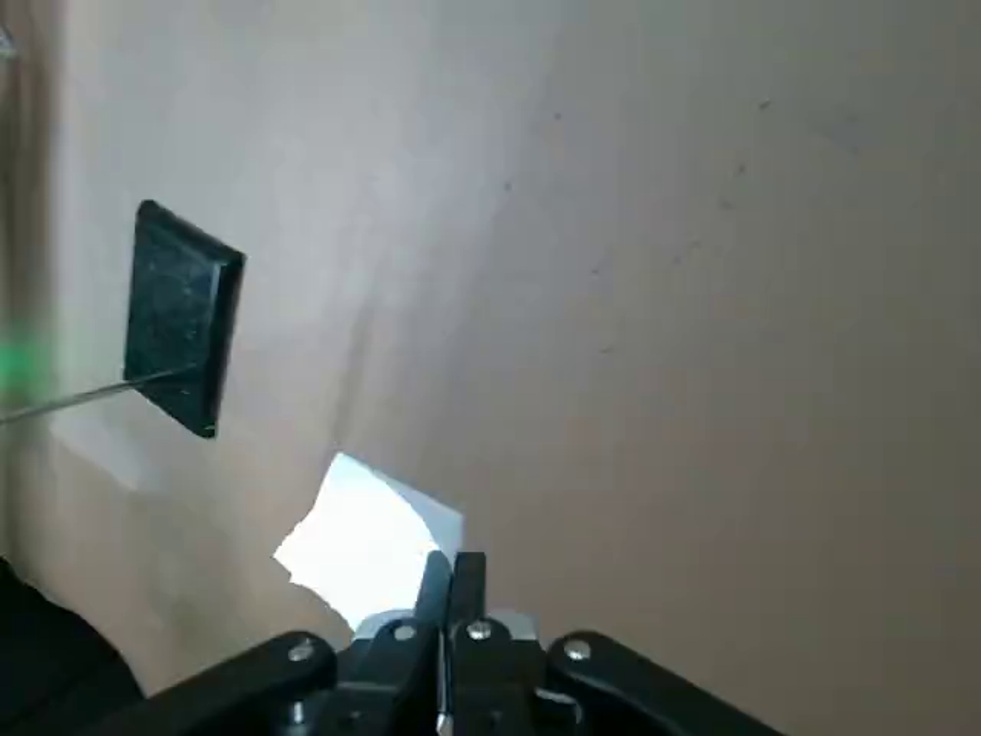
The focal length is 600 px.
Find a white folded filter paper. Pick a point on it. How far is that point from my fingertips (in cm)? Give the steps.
Where the fingertips would meet: at (459, 578), depth ≈ 15.6 cm
White folded filter paper: at (368, 538), depth ≈ 17.5 cm
Ahead = object depth − fingertip depth = 17.5 − 15.6 = 1.9 cm
Right of the fingertips ≈ -2.8 cm
Down from the fingertips ≈ -0.5 cm
Total distance = √(ahead² + right² + down²) = √(1.9² + (-2.8)² + (-0.5)²) = 3.4 cm
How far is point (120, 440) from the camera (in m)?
0.705
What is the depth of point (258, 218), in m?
0.518
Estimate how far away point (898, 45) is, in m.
0.297
